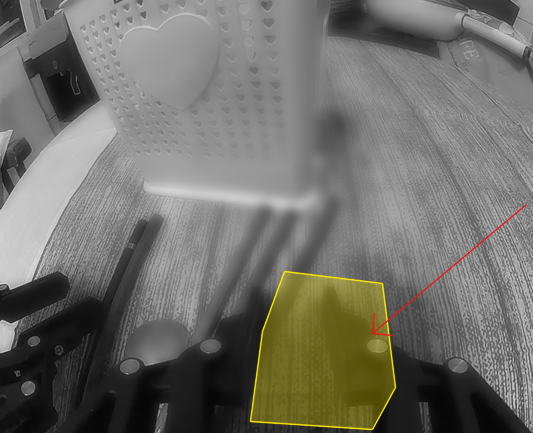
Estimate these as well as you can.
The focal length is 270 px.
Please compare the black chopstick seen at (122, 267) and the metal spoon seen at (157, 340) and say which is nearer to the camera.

metal spoon

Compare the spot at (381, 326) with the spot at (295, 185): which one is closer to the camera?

spot at (381, 326)

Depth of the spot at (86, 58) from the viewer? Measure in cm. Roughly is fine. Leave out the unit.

11

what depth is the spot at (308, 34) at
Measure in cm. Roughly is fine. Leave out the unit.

9

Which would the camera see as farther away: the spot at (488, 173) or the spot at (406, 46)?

spot at (406, 46)

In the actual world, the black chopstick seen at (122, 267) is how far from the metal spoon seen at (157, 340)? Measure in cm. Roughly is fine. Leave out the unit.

5

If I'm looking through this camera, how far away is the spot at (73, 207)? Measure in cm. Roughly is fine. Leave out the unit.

20

